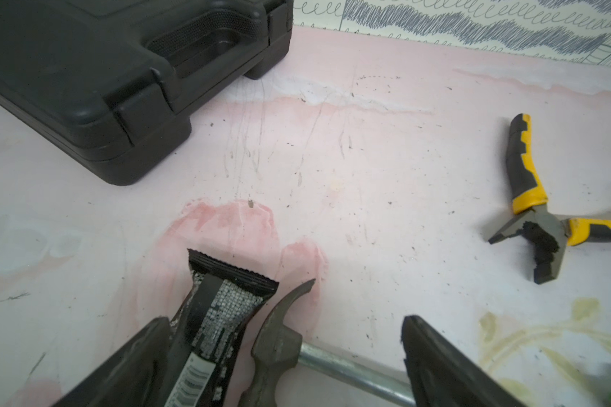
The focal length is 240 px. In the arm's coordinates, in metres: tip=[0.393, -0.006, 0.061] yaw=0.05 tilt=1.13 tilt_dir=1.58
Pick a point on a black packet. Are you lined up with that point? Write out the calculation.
Black packet: at (215, 320)
Spot straight below the gripper: (282, 343)
Gap right in the picture ≈ -0.033 m
Gap up in the picture ≈ 0.009 m
Picture right, in the arm's axes = (cos(yaw), sin(yaw)) = (cos(0.05), sin(0.05)) = (0.999, 0.050)
Picture up, in the arm's axes = (-sin(yaw), cos(yaw)) = (-0.050, 0.999)
Move = gap right × picture right + gap up × picture up = -0.033 × (0.999, 0.050) + 0.009 × (-0.050, 0.999) = (-0.033, 0.007) m
Goal = tip + move = (0.393, -0.006) + (-0.033, 0.007) = (0.360, 0.001) m
Length of the move = √((-0.033)² + 0.007²) = 0.034 m
Lined up (within 0.02 m)? 0.034 ≥ 0.02, so no
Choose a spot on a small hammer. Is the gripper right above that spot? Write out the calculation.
Small hammer: at (274, 353)
Spot straight below the gripper: (282, 343)
Gap right in the picture ≈ -0.003 m
Gap up in the picture ≈ -0.004 m
Picture right, in the arm's axes = (cos(yaw), sin(yaw)) = (cos(0.05), sin(0.05)) = (0.999, 0.050)
Picture up, in the arm's axes = (-sin(yaw), cos(yaw)) = (-0.050, 0.999)
Move = gap right × picture right + gap up × picture up = -0.003 × (0.999, 0.050) + (-0.004) × (-0.050, 0.999) = (-0.003, -0.004) m
Goal = tip + move = (0.393, -0.006) + (-0.003, -0.004) = (0.390, -0.010) m
Length of the move = √((-0.003)² + (-0.004)²) = 0.005 m
Lined up (within 0.02 m)? 0.005 < 0.02, so yes
